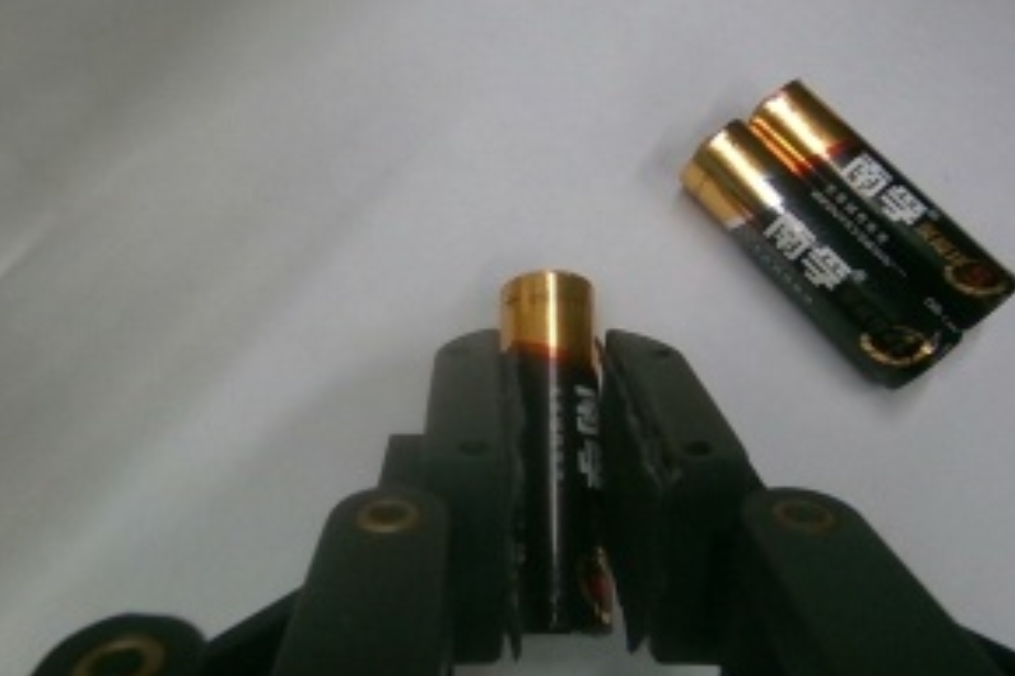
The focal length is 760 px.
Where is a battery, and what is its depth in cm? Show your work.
Location: (904, 225)
Edges: (766, 102), (993, 311)
Span in the image = √((993 − 766)² + (311 − 102)²) = 309 px
True span ≈ 4.9 cm
Depth = focal length × true span / span in the image = 760 × 4.9 / 309 = 12.1 cm
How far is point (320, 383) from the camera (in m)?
0.115
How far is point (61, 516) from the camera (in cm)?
10.5
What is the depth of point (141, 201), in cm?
12.3
